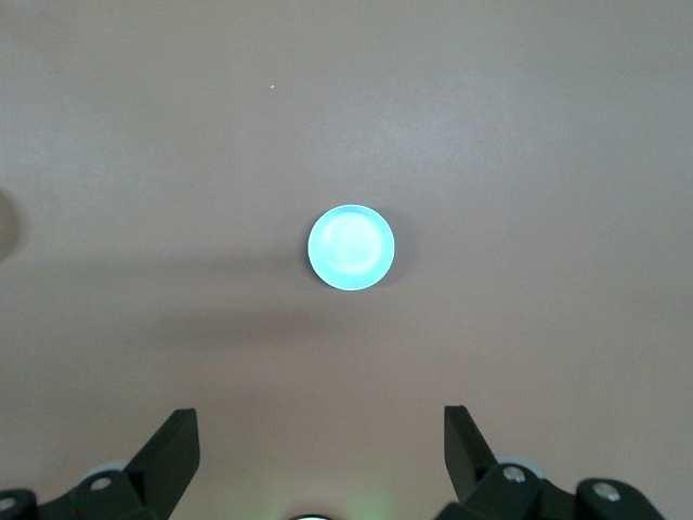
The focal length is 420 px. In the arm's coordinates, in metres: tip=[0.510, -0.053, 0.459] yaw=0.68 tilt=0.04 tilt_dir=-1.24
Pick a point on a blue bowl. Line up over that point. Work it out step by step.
Blue bowl: at (352, 238)
Where the gripper would land: (343, 254)
Error right in the picture ≈ 0.013 m
Error up in the picture ≈ 0.023 m
Picture right, in the arm's axes = (cos(yaw), sin(yaw)) = (cos(0.68), sin(0.68)) = (0.778, 0.629)
Picture up, in the arm's axes = (-sin(yaw), cos(yaw)) = (-0.629, 0.778)
Move = error right × picture right + error up × picture up = 0.013 × (0.778, 0.629) + 0.023 × (-0.629, 0.778) = (-0.004, 0.026) m
Goal = tip + move = (0.510, -0.053) + (-0.004, 0.026) = (0.506, -0.027) m
Length of the move = √((-0.004)² + 0.026²) = 0.026 m
Lined up before the move (within 0.02 m)? 0.026 ≥ 0.02, so no
